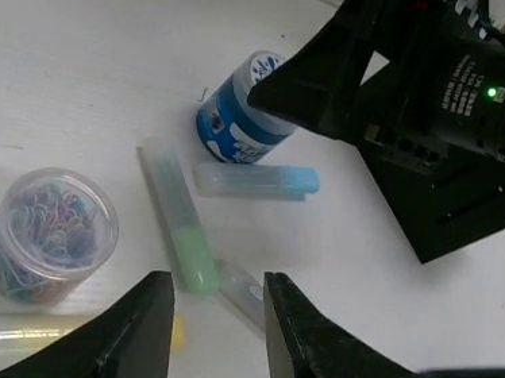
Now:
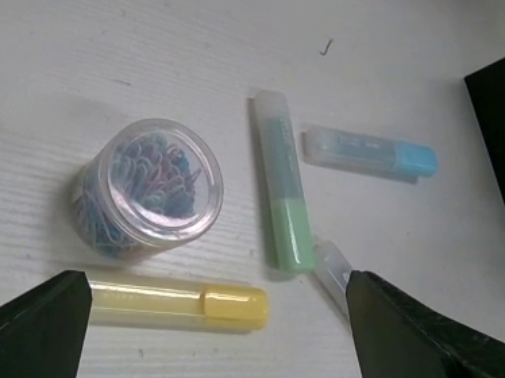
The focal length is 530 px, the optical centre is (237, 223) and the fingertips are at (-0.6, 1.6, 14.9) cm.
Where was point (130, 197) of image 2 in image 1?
[33, 242]
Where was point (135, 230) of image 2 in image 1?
[42, 267]
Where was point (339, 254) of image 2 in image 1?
[244, 272]
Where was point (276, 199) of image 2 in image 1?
[174, 229]
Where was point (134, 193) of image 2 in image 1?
[36, 238]
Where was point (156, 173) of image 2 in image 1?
[54, 217]
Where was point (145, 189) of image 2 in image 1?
[46, 232]
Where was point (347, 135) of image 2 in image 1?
[234, 167]
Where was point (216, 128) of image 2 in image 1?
[110, 175]
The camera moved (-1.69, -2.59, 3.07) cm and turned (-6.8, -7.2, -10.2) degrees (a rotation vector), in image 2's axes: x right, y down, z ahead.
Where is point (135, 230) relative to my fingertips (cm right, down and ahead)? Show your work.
In image 1: (42, 267)
Lens distortion: small
Corrected for the turn = (42, 267) rotated by (6.8, 7.2, 10.2) degrees = (115, 176)
Shift in y = 176 - 230 = -54 px
Pixels from centre = 176 - 223 = -47 px
Depth = (focal length · move down - pixels from centre · move ahead) / shift = (530 · (-2.59) - (-47) · 3.07) / (-54) = (-1372.7 - (-144.29)) / (-54) = -1228.41 / (-54) = 22.7 cm
Right of the camera = (x - centre x) · depth / focal length = (135 - 237) · 22.7 / 530 = -4.4 cm
Down from the camera = (y - centre y) · depth / focal length = (230 - 223) · 22.7 / 530 = 0.3 cm
From the fingertips = (right, down, depth) - fingertips = (-4.4, 0.3, 22.7) - (-0.6, 1.6, 14.9) = (-3.8, -1.3, 7.8) cm
Between the fingers? no
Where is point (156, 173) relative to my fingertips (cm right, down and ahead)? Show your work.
In image 1: (54, 217)
Lens distortion: small
Corrected for the turn = (54, 217) rotated by (6.8, 7.2, 10.2) degrees = (133, 129)
Shift in y = 129 - 173 = -44 px
Pixels from centre = 129 - 223 = -94 px
Depth = (focal length · move down - pixels from centre · move ahead) / shift = (530 · (-2.59) - (-94) · 3.07) / (-44) = (-1372.7 - (-288.58)) / (-44) = -1084.12 / (-44) = 24.6 cm
Right of the camera = (x - centre x) · depth / focal length = (156 - 237) · 24.6 / 530 = -3.8 cm
Down from the camera = (y - centre y) · depth / focal length = (173 - 223) · 24.6 / 530 = -2.3 cm
From the fingertips = (right, down, depth) - fingertips = (-3.8, -2.3, 24.6) - (-0.6, 1.6, 14.9) = (-3.2, -3.9, 9.7) cm
Between the fingers? no
